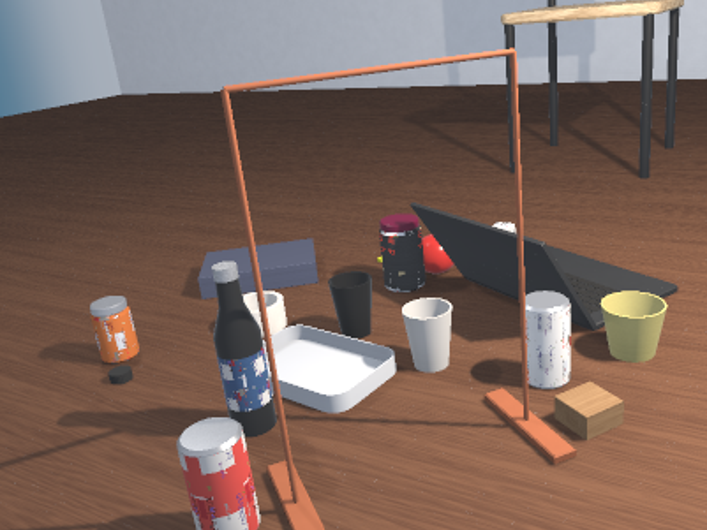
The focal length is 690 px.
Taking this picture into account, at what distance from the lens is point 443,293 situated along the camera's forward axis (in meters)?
1.28

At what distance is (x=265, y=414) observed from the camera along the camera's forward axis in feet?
3.02

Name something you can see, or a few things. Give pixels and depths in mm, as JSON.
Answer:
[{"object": "box", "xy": [274, 266], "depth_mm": 1390}, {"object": "jar", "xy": [113, 330], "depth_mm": 1147}, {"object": "cup", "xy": [353, 303], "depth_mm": 1117}]

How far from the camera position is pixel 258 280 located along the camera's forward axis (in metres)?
0.68

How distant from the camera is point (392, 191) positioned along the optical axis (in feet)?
6.62

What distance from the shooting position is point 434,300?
103.7cm

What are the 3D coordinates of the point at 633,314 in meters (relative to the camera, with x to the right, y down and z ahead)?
(0.422, 0.075, 1.013)

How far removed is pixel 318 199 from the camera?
2.02 m

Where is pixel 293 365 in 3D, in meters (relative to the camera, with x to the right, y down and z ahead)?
(-0.092, 0.156, 1.085)

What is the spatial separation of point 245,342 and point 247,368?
1.43 inches

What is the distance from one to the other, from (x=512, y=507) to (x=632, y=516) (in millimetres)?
122

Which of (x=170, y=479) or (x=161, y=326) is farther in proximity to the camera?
(x=161, y=326)

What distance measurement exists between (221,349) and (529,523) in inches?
16.56

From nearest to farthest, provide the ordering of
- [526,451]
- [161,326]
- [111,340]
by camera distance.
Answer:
[526,451] → [111,340] → [161,326]

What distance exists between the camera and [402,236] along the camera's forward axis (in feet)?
4.13

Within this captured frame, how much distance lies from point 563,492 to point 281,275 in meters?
0.78

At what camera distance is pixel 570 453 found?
788 millimetres

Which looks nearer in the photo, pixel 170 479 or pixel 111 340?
pixel 170 479
